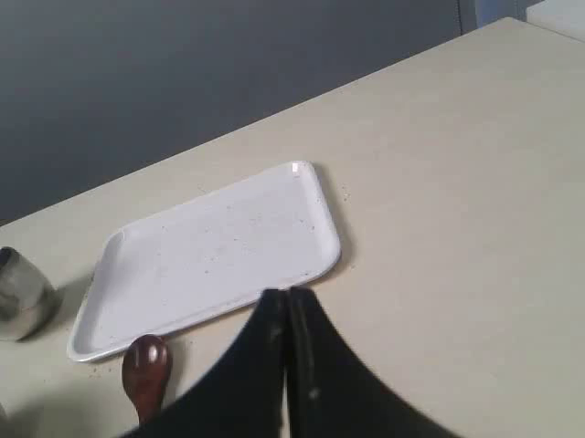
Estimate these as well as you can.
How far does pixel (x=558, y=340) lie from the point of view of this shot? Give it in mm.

274 mm

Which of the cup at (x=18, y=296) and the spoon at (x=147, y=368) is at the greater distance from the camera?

The cup

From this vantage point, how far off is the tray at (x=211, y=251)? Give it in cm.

47.9 cm

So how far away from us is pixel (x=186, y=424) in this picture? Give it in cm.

6.1 cm

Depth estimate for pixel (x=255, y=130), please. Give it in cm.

69.3 cm

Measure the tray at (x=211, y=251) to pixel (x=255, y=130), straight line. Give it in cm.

26.9 cm

